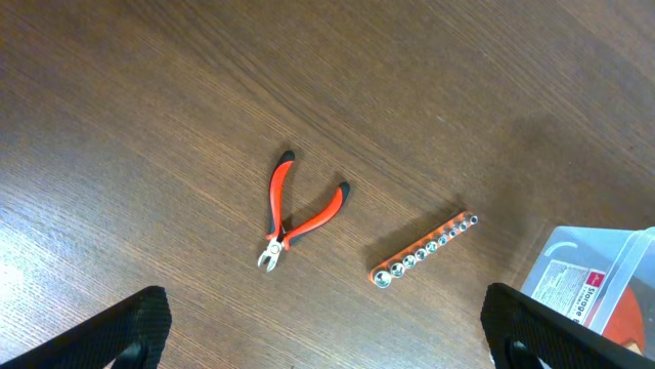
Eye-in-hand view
Relative to my fingers, the orange socket rail is on my right.
The white label is located thirty centimetres from the end effector's fingertips.
